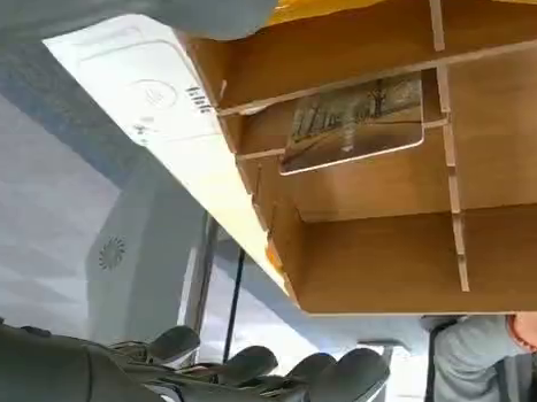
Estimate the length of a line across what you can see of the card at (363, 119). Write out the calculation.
Physical size ~ 5.6 cm
Edges: (288, 137), (421, 107)
Apparent size = sqrt((421 - 288)**2 + (137 - 107)**2) = 136 px
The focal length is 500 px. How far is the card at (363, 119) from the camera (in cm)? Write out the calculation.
Depth = focal length * physical size / apparent size = 500 * 5.6 / 136 = 20.6 cm
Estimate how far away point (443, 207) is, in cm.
30.6
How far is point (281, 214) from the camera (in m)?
0.307
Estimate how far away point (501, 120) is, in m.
0.248
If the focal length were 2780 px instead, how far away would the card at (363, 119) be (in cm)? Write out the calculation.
Depth = focal length * physical size / apparent size = 2780 * 5.6 / 136 = 114.5 cm
